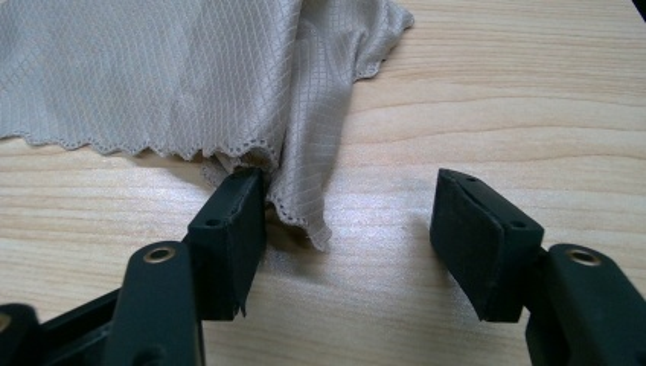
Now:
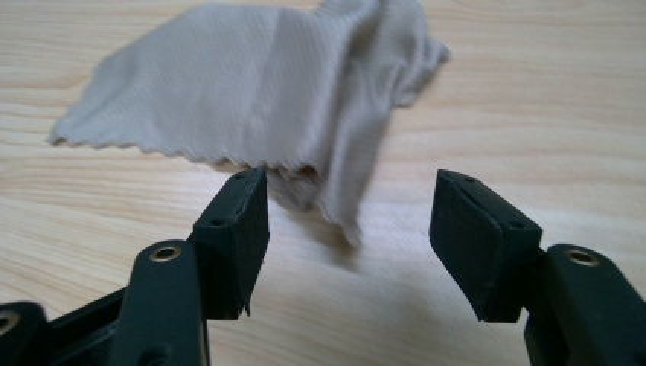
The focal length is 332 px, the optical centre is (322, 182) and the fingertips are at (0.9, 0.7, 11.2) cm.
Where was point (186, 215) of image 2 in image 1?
[96, 228]
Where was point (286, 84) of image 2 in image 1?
[224, 51]
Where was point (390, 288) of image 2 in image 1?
[370, 297]
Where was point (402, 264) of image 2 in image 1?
[382, 267]
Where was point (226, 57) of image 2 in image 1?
[142, 17]
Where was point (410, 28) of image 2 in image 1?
out of view
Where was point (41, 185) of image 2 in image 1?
out of view
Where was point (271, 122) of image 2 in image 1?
[207, 99]
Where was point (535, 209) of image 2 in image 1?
[524, 190]
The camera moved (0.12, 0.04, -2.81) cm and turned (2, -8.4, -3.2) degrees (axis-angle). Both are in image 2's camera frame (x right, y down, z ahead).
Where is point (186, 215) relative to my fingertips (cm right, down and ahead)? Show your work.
Match in image 1: (96, 228)
Lens distortion: small
Without the rotation = (96, 228) rotated by (-2, 8.4, 3.2) degrees = (158, 225)
Parallax in x = 158 − 186 = -28 px
Pixels from centre = 158 − 322 = -164 px
Depth = (focal length × move right − pixels from centre × move ahead) / parallax = (332 × 0.12 − (-164) × (-2.81)) / (-28) = (39.84 − 460.84) / (-28) = -421 / (-28) = 15.0 cm
Right of the camera = (x − centre x) × depth / focal length = (186 − 322) × 15.0 / 332 = -6.1 cm
Down from the camera = (y − centre y) × depth / focal length = (215 − 182) × 15.0 / 332 = 1.5 cm
From the fingertips = (right, down, depth) − fingertips = (-6.1, 1.5, 15.0) − (0.9, 0.7, 11.2) = (-7.0, 0.8, 3.8) cm
Is that point where the fingertips would close? no
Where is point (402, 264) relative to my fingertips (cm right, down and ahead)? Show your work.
Match in image 1: (382, 267)
Lens distortion: small
Without the rotation = (382, 267) rotated by (-2, 8.4, 3.2) degrees = (429, 288)
Parallax in x = 429 − 402 = 27 px
Pixels from centre = 429 − 322 = 107 px
Depth = (focal length × move right − pixels from centre × move ahead) / parallax = (332 × 0.12 − 107 × (-2.81)) / 27 = (39.84 − (-300.67)) / 27 = 340.51 / 27 = 12.6 cm
Right of the camera = (x − centre x) × depth / focal length = (402 − 322) × 12.6 / 332 = 3.0 cm
Down from the camera = (y − centre y) × depth / focal length = (264 − 182) × 12.6 / 332 = 3.1 cm
From the fingertips = (right, down, depth) − fingertips = (3.0, 3.1, 12.6) − (0.9, 0.7, 11.2) = (2.1, 2.4, 1.4) cm
Is that point where the fingertips would close? no
